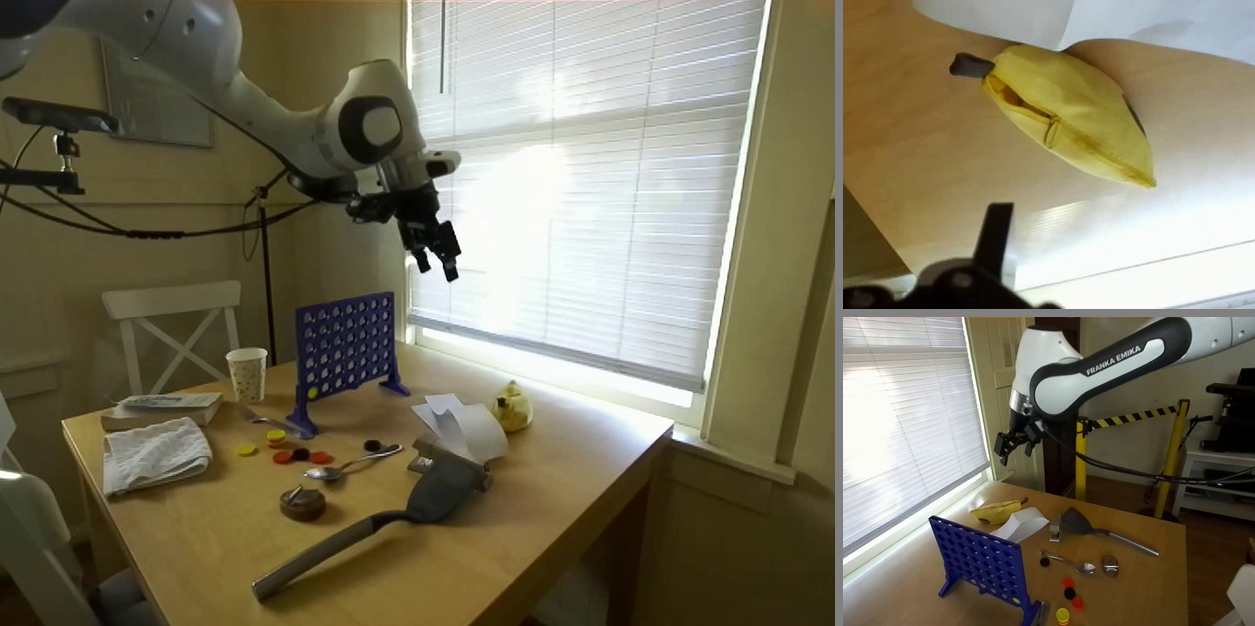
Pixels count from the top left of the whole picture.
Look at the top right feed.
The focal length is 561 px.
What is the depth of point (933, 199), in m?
0.599
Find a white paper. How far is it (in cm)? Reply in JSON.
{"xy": [1175, 0], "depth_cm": 45.6}
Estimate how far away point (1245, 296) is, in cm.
64.5
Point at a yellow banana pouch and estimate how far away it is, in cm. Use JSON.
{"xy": [1076, 111], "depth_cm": 45.3}
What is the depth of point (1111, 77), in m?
0.505
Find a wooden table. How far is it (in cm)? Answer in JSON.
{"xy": [877, 126], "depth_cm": 52.7}
